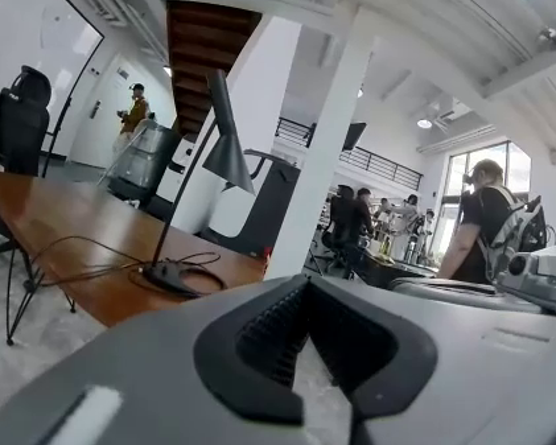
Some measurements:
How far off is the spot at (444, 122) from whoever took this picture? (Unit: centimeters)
About 502.6 cm from the camera.
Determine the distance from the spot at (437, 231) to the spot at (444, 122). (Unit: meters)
Estimated: 4.147 m.
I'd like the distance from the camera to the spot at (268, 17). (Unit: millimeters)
It's roughly 1281 mm from the lens.
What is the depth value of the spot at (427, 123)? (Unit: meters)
5.290 m.
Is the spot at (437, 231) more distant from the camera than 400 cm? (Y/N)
Y.
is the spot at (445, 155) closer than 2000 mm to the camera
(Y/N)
N.
